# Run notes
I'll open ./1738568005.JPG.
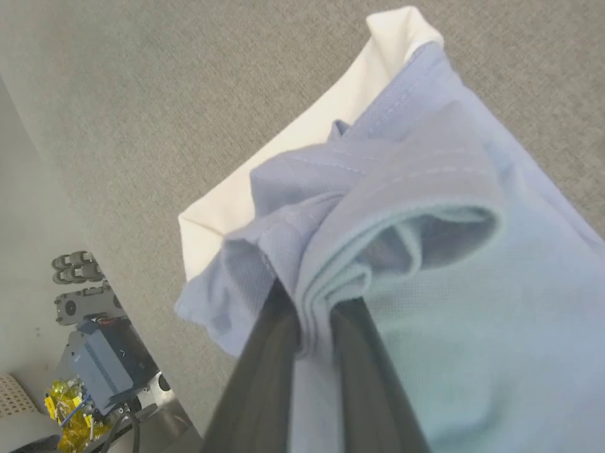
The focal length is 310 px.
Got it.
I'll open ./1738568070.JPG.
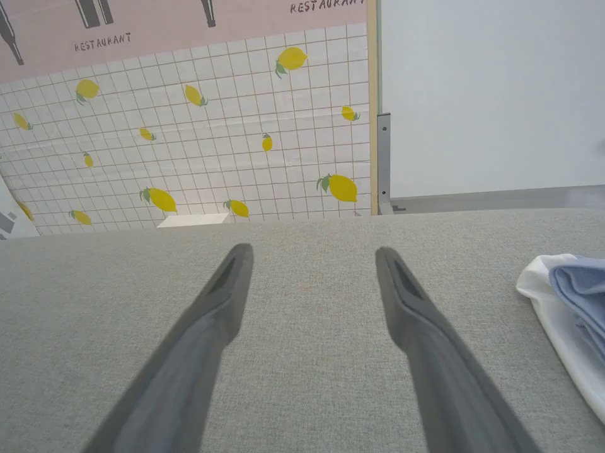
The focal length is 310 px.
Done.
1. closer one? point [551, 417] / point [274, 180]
point [551, 417]
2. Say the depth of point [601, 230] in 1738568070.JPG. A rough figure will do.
336 mm
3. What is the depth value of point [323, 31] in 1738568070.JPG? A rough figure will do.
735 mm
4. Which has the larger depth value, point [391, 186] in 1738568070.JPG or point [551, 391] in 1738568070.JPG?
point [391, 186] in 1738568070.JPG
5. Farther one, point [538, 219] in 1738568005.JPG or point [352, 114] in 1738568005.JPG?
point [352, 114] in 1738568005.JPG
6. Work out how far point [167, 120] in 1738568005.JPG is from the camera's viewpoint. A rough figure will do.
196 mm
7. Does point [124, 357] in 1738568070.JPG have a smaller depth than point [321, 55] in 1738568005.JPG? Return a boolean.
false
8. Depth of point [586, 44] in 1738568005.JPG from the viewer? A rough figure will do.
133 mm
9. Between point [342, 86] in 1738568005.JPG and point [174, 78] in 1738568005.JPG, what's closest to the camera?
point [342, 86] in 1738568005.JPG
